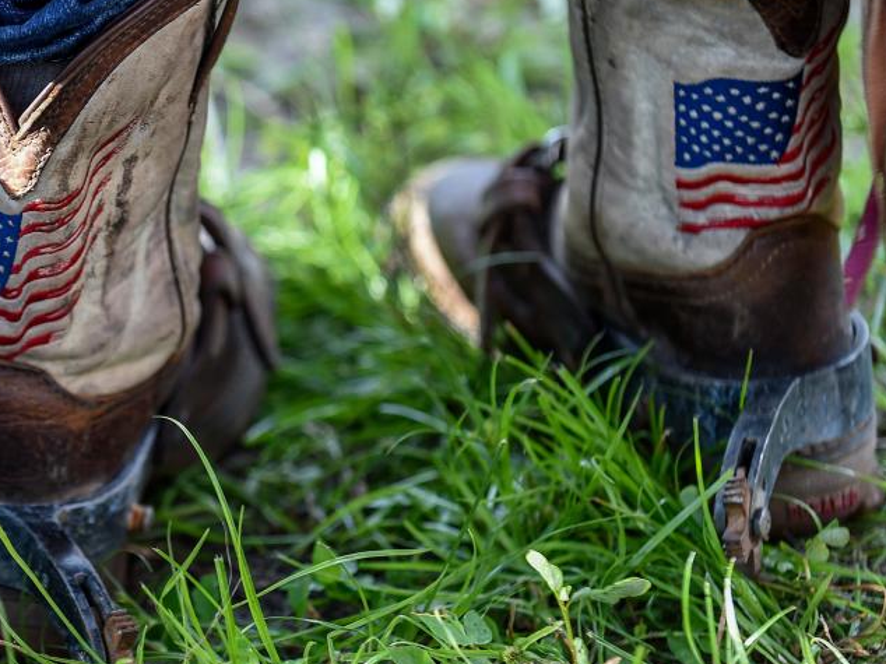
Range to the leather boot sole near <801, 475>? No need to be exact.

The leather boot sole near <801, 475> appears at a camera distance of 87 cm.

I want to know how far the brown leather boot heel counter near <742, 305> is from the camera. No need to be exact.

The brown leather boot heel counter near <742, 305> appears at a camera distance of 87 cm.

